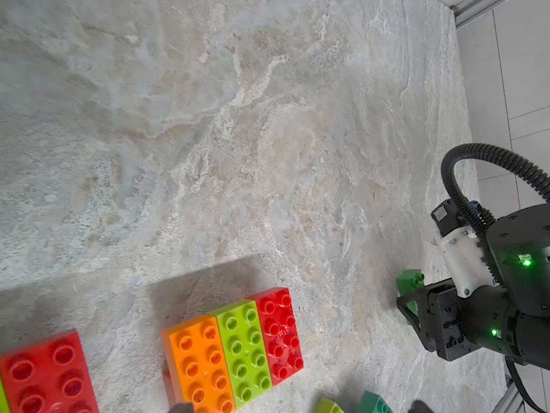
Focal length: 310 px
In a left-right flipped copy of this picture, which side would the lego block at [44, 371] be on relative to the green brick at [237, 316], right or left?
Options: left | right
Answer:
right
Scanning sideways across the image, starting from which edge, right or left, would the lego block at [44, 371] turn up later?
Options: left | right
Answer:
right
